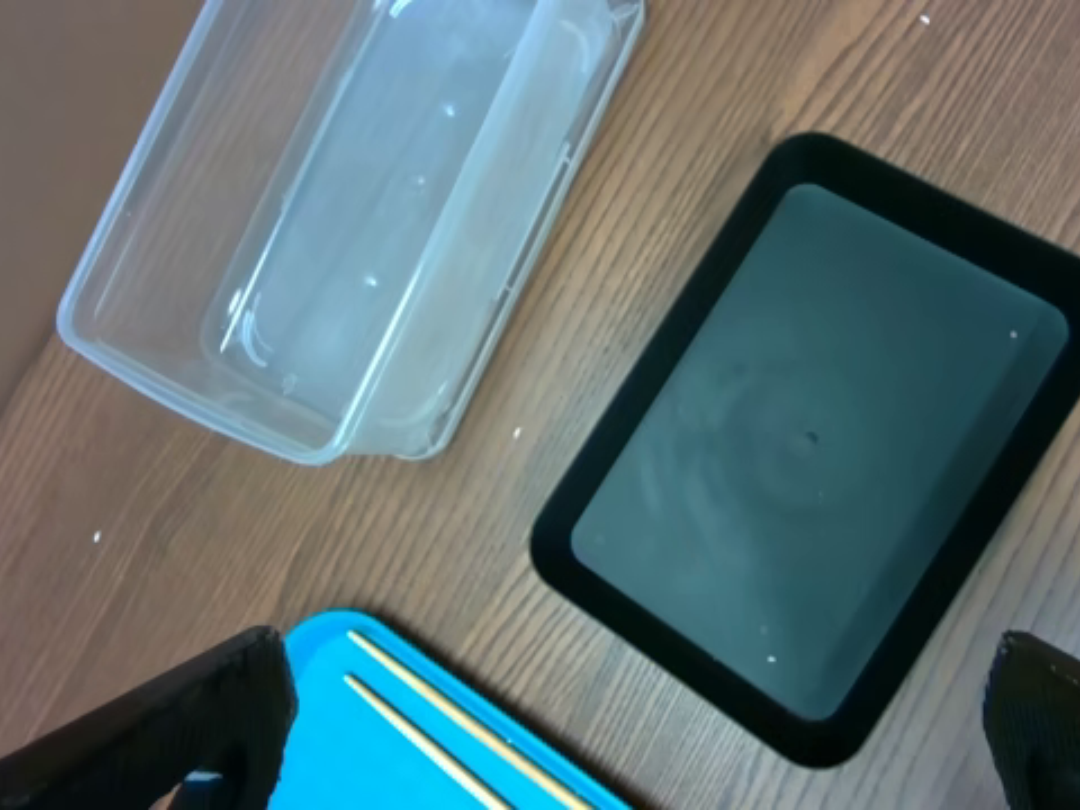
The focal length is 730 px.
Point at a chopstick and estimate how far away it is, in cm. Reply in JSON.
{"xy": [498, 745], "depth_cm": 39.3}
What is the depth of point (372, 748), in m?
0.41
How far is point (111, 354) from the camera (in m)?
0.37
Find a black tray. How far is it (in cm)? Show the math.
Location: (793, 509)
Edge pixels: (673, 674), (966, 205)
Apparent size = √((966 − 673)² + (674 − 205)²) = 553 px
Physical size ≈ 28.0 cm
Distance from the camera = focal length × physical size ÷ apparent size = 730 × 28.0 ÷ 553 = 37.0 cm
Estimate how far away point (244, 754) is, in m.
0.08
